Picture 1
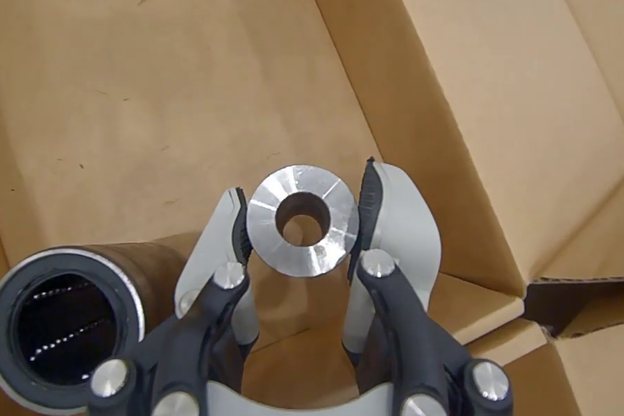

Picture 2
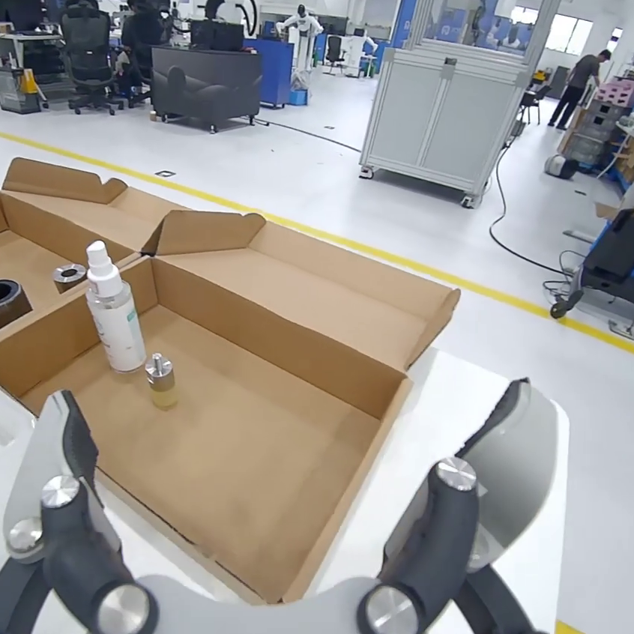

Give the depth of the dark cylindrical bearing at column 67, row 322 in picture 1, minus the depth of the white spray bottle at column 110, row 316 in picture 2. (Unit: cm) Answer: -22.5 centimeters
